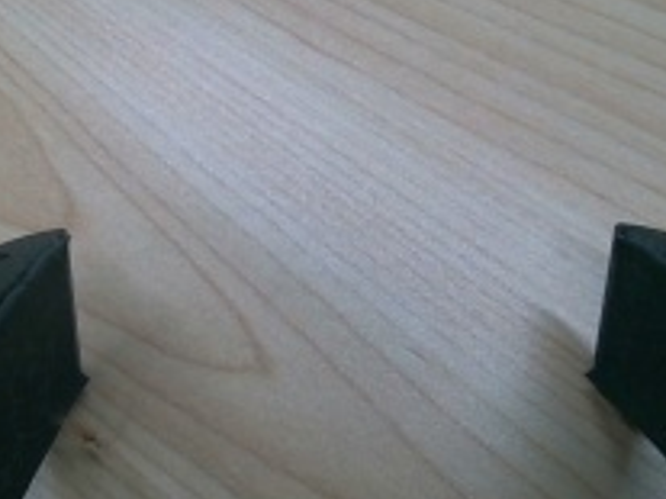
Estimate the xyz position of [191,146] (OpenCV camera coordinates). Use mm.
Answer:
(-25, -18, 122)

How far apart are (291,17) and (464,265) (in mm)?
61

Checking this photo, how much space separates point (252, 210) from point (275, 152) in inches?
0.49

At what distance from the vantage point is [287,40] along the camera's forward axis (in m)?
0.134

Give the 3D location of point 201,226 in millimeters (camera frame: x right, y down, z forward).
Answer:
(-22, -4, 115)

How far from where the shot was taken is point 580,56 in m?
0.137

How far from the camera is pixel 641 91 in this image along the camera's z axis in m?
0.134

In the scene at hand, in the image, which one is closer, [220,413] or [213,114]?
[220,413]

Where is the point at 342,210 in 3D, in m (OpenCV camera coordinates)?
(0.001, -0.007, 0.118)

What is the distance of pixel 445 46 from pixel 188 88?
50mm

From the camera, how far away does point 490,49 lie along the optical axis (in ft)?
0.448

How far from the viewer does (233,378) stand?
0.343 feet

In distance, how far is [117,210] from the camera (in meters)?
0.115

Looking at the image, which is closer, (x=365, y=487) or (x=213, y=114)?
(x=365, y=487)

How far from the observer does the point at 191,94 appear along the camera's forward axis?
5.01 inches

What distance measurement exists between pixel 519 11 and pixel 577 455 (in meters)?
0.086

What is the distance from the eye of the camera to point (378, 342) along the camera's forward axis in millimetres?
109

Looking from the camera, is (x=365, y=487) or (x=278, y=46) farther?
(x=278, y=46)

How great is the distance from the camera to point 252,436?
0.101 m

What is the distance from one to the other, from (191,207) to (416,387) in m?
0.047

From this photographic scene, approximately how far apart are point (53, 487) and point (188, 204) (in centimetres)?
4.8
